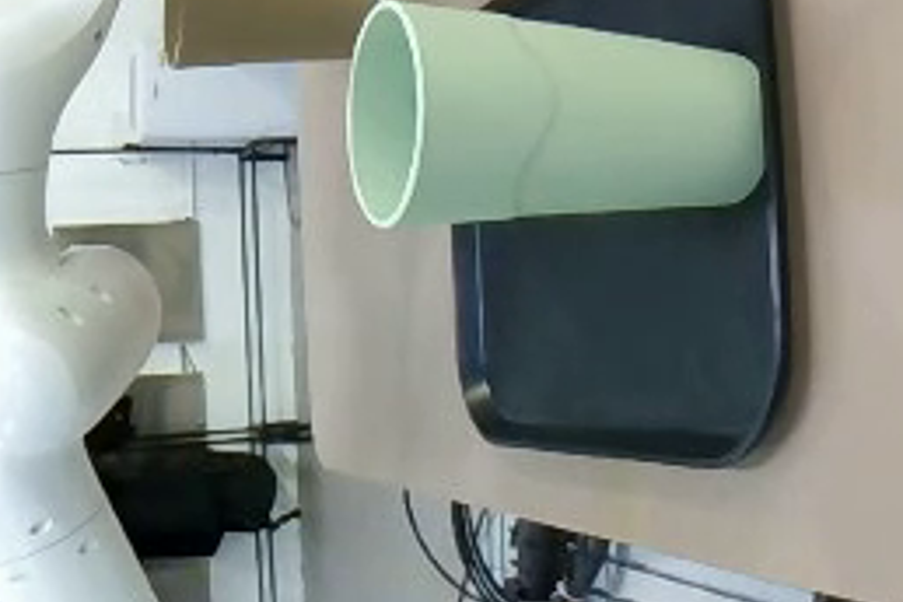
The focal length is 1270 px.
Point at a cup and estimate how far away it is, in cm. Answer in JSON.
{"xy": [481, 113], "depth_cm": 43.9}
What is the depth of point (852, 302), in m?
0.462
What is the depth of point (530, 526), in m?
1.016
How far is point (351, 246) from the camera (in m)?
1.034
